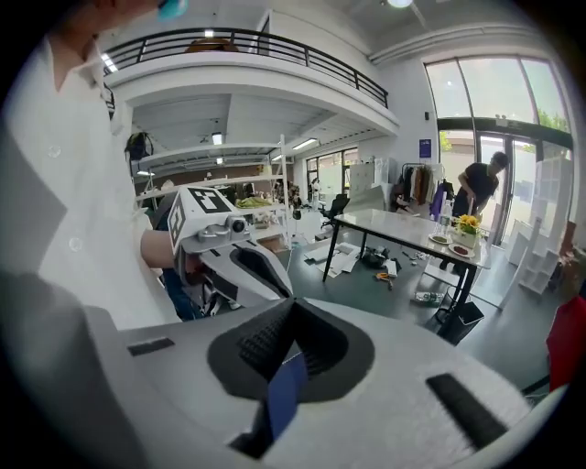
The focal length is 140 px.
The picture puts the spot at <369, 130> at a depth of 3.41 metres.
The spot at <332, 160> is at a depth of 5.19 metres.
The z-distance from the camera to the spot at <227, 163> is 5.10 metres.
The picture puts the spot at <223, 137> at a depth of 3.13 metres.
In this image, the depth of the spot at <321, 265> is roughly 1.82 metres.
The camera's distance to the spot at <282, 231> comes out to 2.28 metres.
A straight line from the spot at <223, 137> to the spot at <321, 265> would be 3.97 metres long.
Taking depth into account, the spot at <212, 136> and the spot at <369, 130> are 4.35 metres apart.
